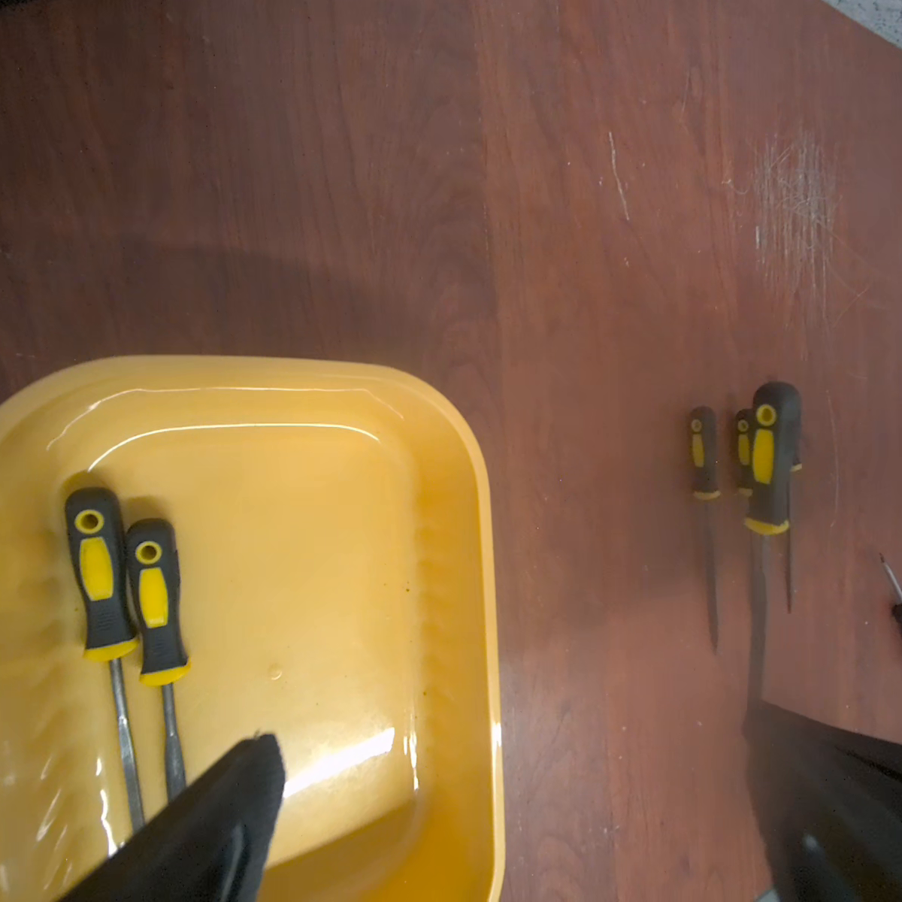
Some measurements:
(1) Should you shift left or right to be lined up with the yellow tray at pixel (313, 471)? Reply in plain English.
Solution: From the hand's current position, the yellow tray is to the left.
(2) Going 20 centimeters along the direction the fingers point: short of the yellow tray still? Answer yes or no.
Solution: No
